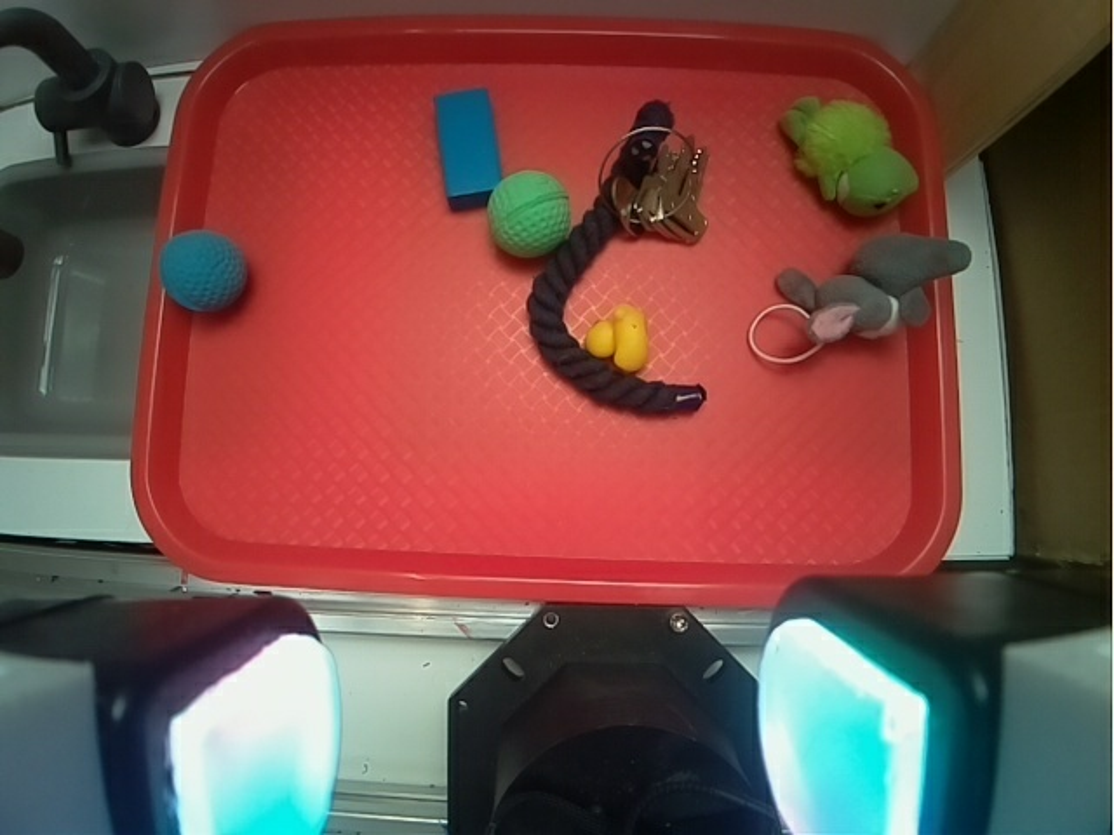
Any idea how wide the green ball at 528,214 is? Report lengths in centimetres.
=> Probably around 4.1 centimetres.
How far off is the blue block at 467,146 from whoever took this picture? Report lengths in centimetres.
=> About 29.8 centimetres.
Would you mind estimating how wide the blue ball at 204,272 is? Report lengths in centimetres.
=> About 4.1 centimetres, judging by the image.
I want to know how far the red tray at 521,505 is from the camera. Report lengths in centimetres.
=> Close to 29.1 centimetres.
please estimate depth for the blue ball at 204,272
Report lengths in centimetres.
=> Depth: 27.9 centimetres.
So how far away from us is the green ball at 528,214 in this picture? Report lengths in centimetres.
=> Somewhere near 27.8 centimetres.
